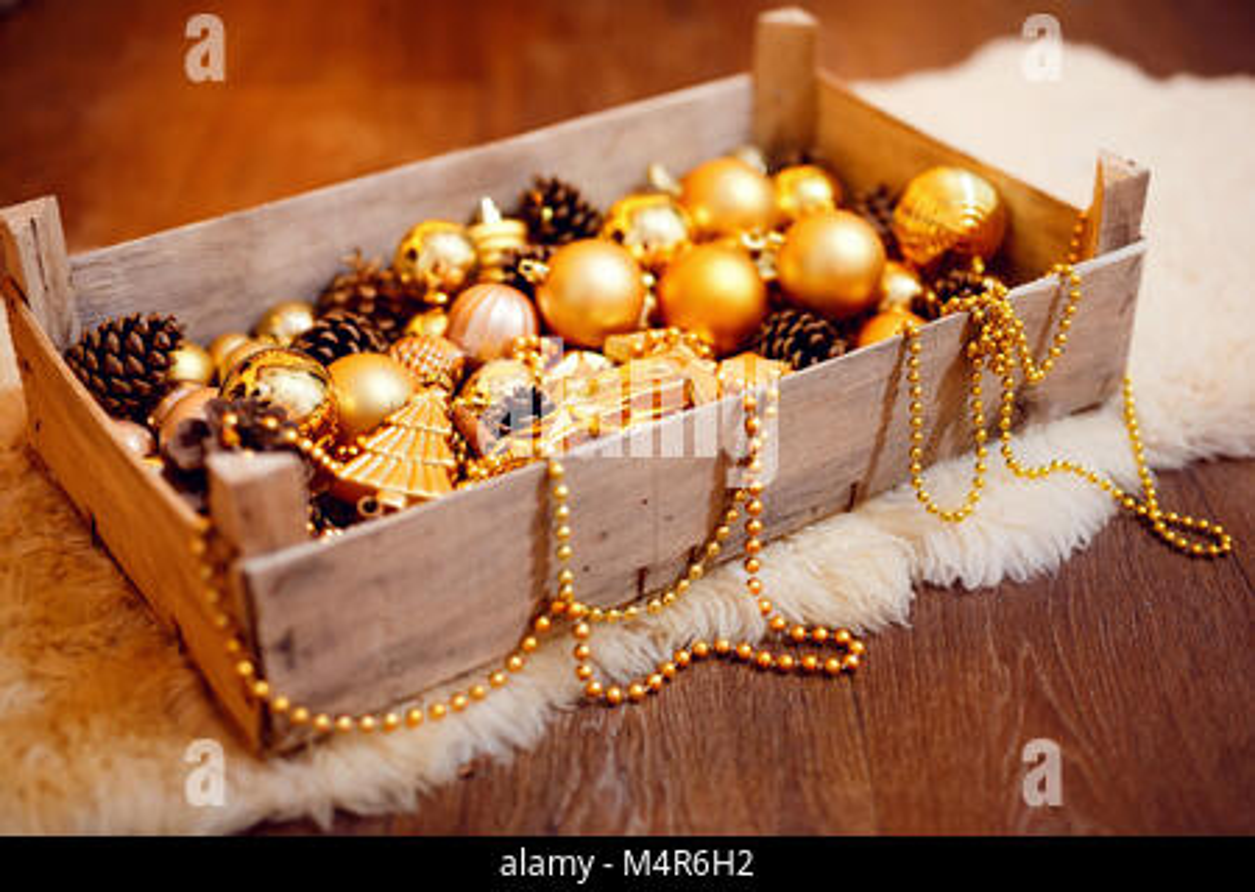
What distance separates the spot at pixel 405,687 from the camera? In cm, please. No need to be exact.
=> Roughly 95 cm from the viewpoint.
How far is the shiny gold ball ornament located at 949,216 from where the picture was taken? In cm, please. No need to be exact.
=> 116 cm or so.
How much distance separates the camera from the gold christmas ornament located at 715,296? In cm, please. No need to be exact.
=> Maybe 113 cm.
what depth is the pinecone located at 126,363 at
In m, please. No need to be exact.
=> 1.04 m or so.
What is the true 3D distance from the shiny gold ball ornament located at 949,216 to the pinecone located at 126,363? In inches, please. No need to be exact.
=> I get 19 in.
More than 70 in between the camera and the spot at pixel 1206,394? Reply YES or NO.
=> NO
